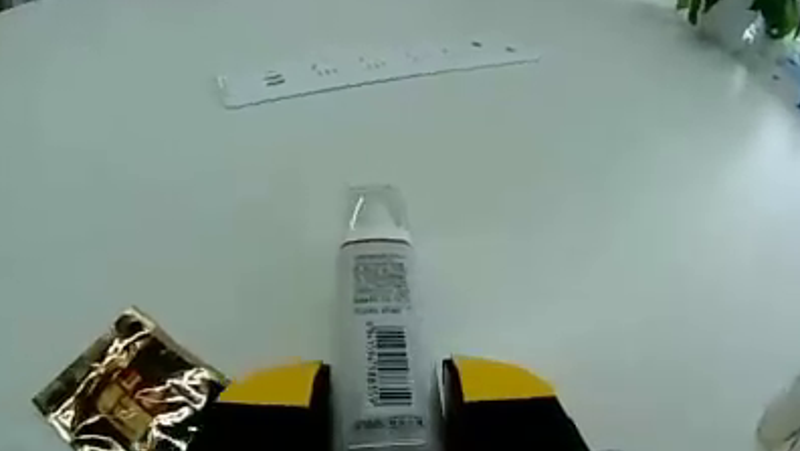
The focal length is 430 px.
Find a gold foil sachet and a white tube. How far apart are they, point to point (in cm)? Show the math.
Gold foil sachet: pixel (130, 393), depth ≈ 12.1 cm
White tube: pixel (378, 324), depth ≈ 11.4 cm
Offset in the image plane ≈ 9.8 cm
Depth offset = 12.1 − 11.4 = 0.7 cm
Straight-line distance = √(offset in the image plane² + depth offset²) = √(9.8² + 0.7²) = 9.8 cm
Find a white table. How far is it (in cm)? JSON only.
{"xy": [124, 187], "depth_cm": 21.1}
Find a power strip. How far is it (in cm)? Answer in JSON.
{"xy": [376, 69], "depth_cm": 33.6}
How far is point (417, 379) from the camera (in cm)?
9.6
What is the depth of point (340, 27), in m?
0.41
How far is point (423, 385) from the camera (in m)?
0.10
